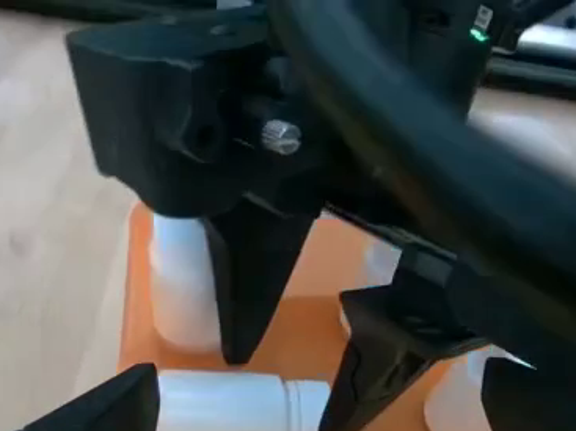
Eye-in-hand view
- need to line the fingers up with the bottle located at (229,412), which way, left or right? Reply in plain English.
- In the photo, the bottle located at (229,412) is found to the left of the gripper.
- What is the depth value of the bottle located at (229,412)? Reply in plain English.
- The distance between the lens and the bottle located at (229,412) is 8.0 inches.
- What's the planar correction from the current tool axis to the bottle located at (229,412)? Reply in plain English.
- To center the bottle located at (229,412) on the tool axis, the gripper moves 1.1 inches to the left and 2.4 inches down.
